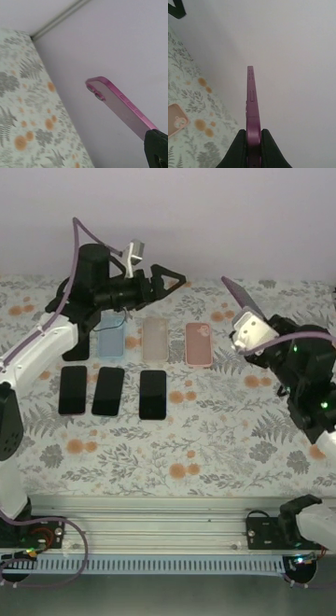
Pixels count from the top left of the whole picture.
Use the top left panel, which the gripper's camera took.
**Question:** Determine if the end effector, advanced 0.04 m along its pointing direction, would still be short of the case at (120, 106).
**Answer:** yep

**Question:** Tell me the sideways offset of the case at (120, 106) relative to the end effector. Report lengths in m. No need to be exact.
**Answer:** 0.06 m to the right

